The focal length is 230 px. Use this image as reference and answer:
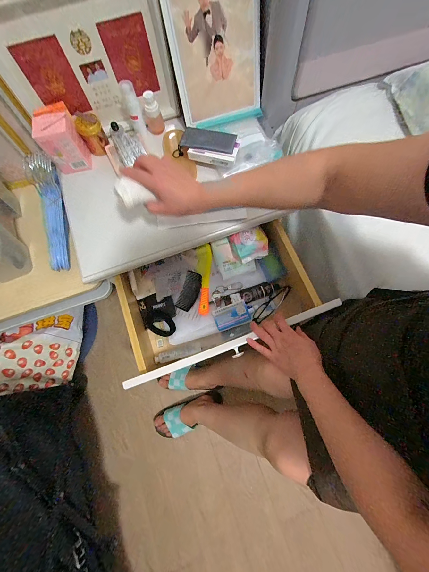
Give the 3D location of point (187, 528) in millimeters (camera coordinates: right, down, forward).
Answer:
(-85, 768, 719)

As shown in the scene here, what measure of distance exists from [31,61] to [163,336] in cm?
60.1

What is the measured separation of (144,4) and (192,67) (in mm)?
116

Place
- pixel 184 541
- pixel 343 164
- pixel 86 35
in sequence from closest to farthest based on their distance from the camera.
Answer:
pixel 343 164
pixel 86 35
pixel 184 541

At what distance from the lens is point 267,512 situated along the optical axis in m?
0.720

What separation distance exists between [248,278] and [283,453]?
0.384m

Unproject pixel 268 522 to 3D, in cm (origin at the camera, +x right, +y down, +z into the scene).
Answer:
(17.1, 74.3, 71.4)

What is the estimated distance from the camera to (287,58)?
1.578 feet

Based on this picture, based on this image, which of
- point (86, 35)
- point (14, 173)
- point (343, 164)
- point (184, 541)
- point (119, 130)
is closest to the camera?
point (343, 164)

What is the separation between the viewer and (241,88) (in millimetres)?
521

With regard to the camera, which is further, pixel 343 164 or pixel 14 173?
pixel 14 173

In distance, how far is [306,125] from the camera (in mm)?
535

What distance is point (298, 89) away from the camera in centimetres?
54.5

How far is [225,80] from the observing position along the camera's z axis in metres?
0.500

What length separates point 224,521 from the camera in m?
0.715

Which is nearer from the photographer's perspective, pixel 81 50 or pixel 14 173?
pixel 81 50

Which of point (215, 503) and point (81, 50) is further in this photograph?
point (215, 503)

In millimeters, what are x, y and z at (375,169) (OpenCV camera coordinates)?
(195, -141, 274)

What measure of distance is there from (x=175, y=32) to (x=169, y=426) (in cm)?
100.8

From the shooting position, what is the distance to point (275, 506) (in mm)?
724

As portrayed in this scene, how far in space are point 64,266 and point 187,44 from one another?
52.9cm

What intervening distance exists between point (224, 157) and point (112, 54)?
0.958 ft

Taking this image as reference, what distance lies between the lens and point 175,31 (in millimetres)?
427
